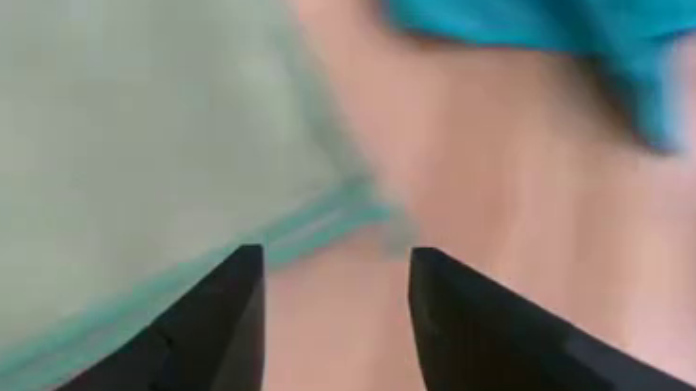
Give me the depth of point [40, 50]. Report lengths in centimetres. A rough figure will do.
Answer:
21 cm
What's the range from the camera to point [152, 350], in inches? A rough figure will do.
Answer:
3 in
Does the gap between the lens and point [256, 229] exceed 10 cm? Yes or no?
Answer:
yes
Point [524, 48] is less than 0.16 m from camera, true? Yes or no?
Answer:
no
